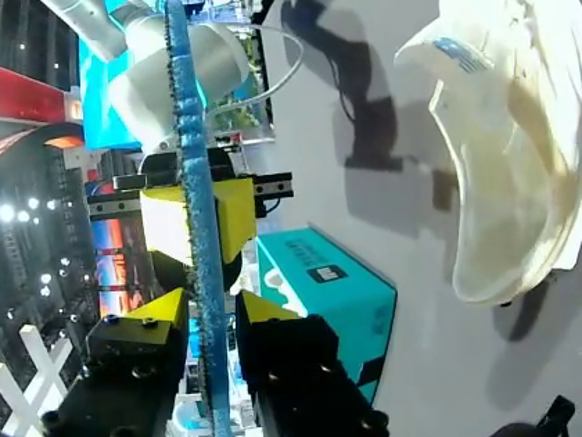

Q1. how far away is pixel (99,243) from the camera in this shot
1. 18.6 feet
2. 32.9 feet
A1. 1

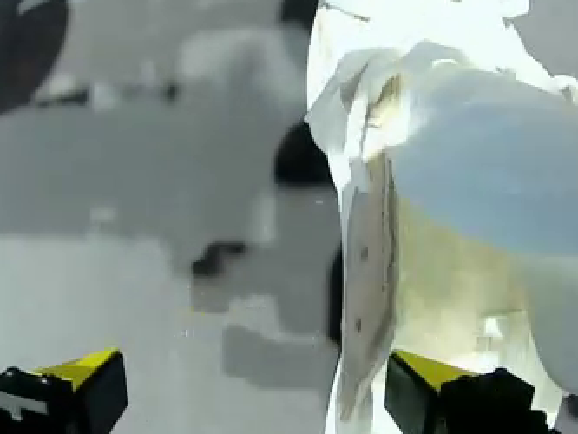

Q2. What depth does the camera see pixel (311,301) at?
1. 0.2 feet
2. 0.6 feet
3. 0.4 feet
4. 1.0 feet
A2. 2

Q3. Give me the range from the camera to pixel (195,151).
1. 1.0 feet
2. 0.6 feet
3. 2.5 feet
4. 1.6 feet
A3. 2

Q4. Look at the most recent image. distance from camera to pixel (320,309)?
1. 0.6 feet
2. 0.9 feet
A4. 1

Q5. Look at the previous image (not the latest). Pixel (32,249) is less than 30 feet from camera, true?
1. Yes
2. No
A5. 1

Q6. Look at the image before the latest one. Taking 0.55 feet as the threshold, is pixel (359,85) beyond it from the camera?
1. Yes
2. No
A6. 1

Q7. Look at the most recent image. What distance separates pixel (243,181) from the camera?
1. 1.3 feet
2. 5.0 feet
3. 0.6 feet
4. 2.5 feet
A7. 3

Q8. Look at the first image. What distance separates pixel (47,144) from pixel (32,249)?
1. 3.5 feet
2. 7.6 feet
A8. 2

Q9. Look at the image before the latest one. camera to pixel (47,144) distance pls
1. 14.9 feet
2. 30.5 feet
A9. 1

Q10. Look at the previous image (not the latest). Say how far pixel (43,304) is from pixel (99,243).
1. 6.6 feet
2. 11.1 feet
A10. 1

